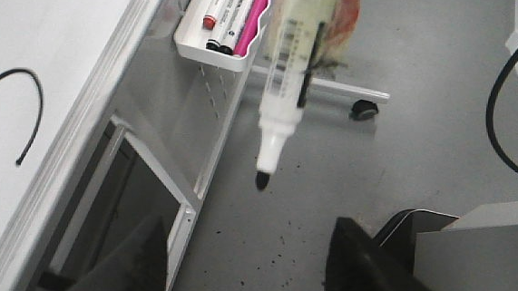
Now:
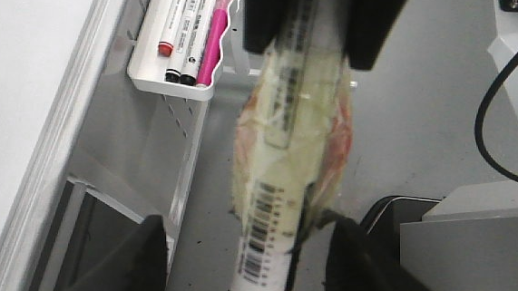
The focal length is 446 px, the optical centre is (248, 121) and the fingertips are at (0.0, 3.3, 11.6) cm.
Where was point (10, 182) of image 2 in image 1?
[73, 85]
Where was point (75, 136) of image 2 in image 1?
[127, 64]
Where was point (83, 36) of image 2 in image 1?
out of view
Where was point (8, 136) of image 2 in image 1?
[75, 50]
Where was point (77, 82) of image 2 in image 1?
[134, 19]
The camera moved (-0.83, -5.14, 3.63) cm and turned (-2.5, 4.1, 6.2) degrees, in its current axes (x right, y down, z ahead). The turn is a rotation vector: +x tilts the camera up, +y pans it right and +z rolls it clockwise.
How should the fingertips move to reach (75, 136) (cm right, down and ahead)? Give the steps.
In image 1: (127, 64)
Lens distortion: small
With the camera's turn undone = (127, 64) rotated by (2.5, -4.1, -6.2) degrees = (84, 58)
Shift in y = 58 - 136 = -78 px
Pixels from centre = 58 - 121 = -63 px
Depth = (focal length * move down - pixels from centre * move ahead) / shift = (446 * (-5.14) - (-63) * 3.63) / (-78) = (-2292.44 - (-228.69)) / (-78) = -2063.75 / (-78) = 26.5 cm
Right of the camera = (x - centre x) * depth / focal length = (75 - 248) * 26.5 / 446 = -10.3 cm
Down from the camera = (y - centre y) * depth / focal length = (136 - 121) * 26.5 / 446 = 0.9 cm
Offset = (right, down, depth) - fingertips = (-10.3, 0.9, 26.5) - (0.0, 3.3, 11.6) = (-10.3, -2.4, 14.9) cm
Between the fingers? no
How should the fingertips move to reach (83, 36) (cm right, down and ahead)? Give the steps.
In image 1: out of view, so can't triangulate
Depth by eye ≈ 27.7 cm
Right of the camera = (x - centre x) * depth / focal length = (83 - 248) * 27.7 / 446 = -10.2 cm
Down from the camera = (y - centre y) * depth / focal length = (36 - 121) * 27.7 / 446 = -5.3 cm
Offset = (right, down, depth) - fingertips = (-10.2, -5.3, 27.7) - (0.0, 3.3, 11.6) = (-10.2, -8.6, 16.1) cm
Between the fingers? no
